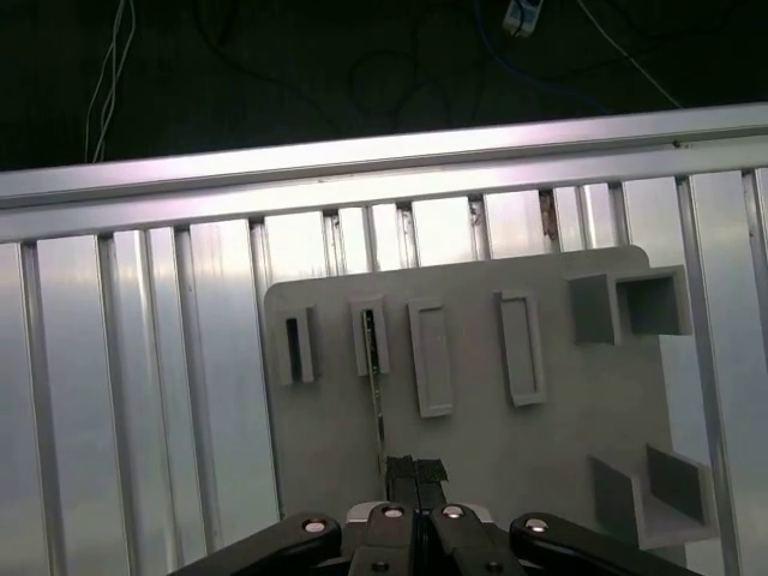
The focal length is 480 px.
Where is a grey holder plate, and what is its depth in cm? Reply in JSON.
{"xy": [492, 390], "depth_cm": 24.9}
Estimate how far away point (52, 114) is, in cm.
106.7
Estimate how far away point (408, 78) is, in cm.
110.8
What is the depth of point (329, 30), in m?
1.104
